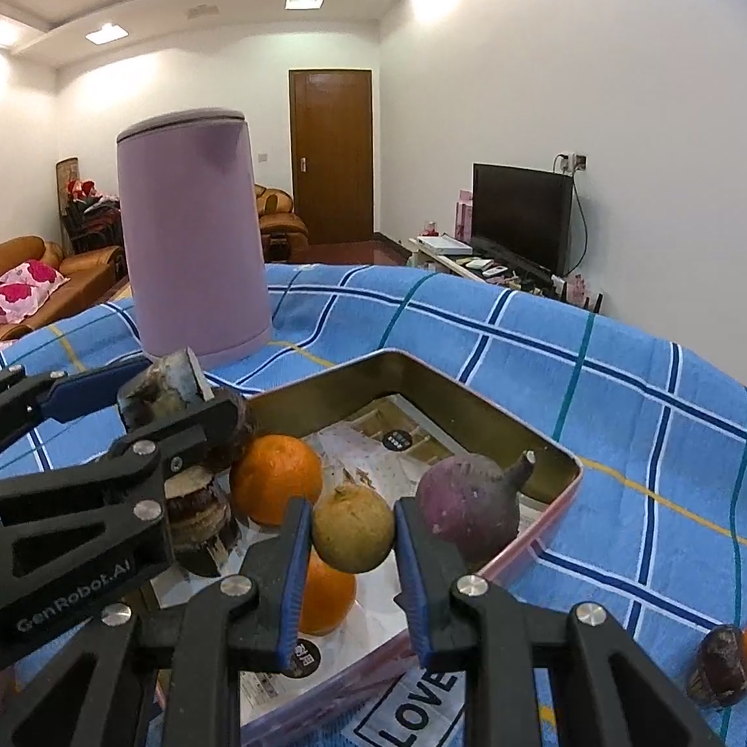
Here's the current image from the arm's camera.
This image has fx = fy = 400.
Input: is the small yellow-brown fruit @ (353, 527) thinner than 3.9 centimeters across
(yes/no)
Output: yes
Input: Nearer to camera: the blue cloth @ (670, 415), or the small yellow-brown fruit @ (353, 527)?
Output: the small yellow-brown fruit
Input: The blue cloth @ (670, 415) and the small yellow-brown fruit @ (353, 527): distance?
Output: roughly 257 millimeters
